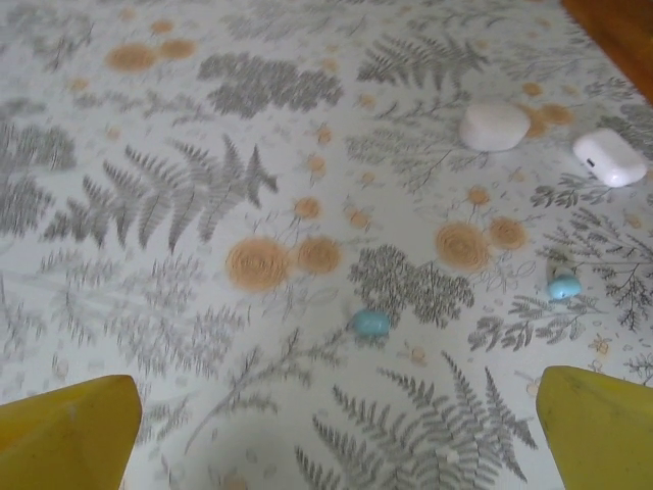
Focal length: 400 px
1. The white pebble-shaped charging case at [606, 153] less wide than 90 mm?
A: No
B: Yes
B: Yes
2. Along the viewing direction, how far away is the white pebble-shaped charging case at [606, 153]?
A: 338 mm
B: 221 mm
A: 338 mm
